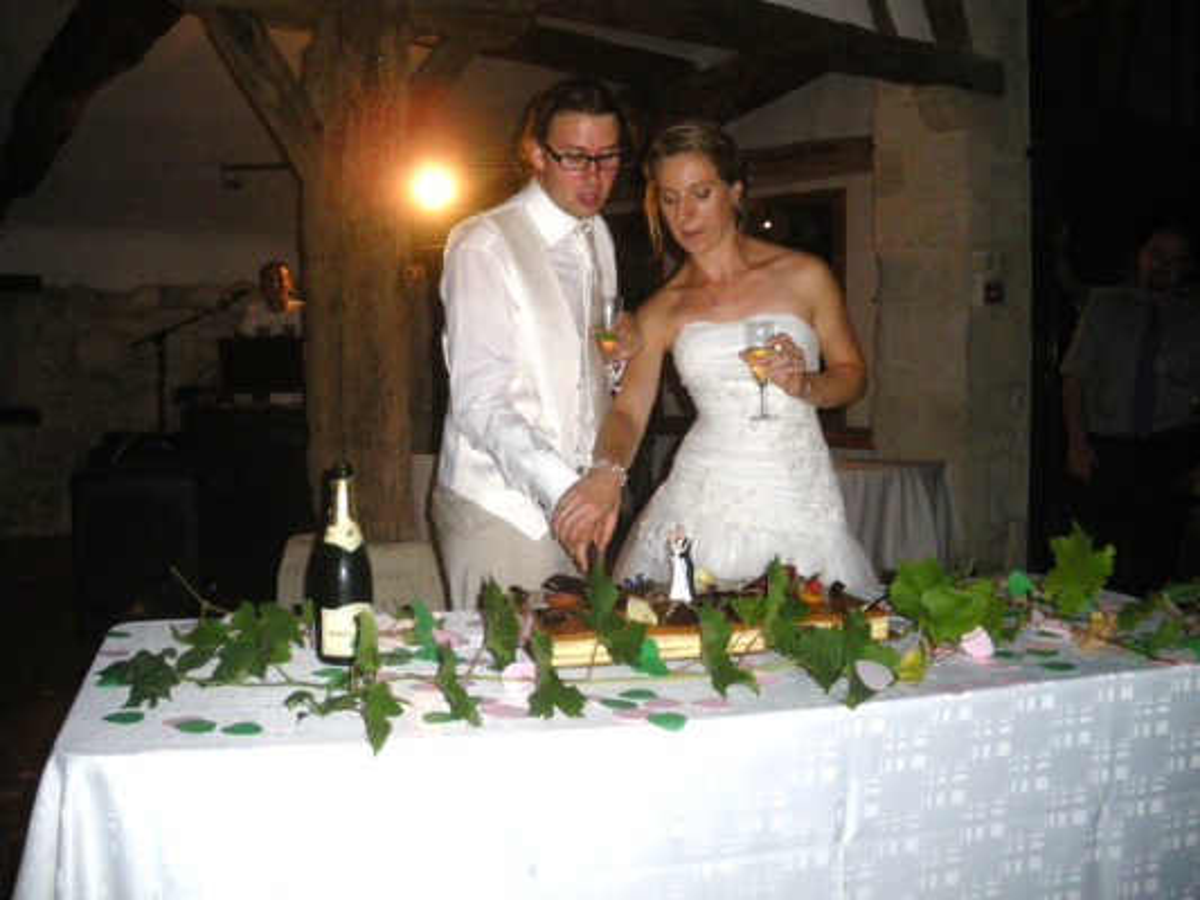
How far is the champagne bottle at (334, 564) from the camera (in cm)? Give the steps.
Opposite edges: (339, 464), (338, 664)
Real span ≈ 31.5 cm
Span in pixels = sqrt((339 - 338)^2 + (664 - 464)^2) = 200 px
Focal length ≈ 1250 px
Distance from the camera = focal length * real span / span in pixels = 1250 * 31.5 / 200 = 196.9 cm
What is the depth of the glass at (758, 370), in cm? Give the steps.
Opposite edges: (759, 319), (759, 420)
Real span ≈ 18.6 cm
Span in pixels = 420 - 319 = 101 px
Distance from the camera = focal length * real span / span in pixels = 1250 * 18.6 / 101 = 230.2 cm
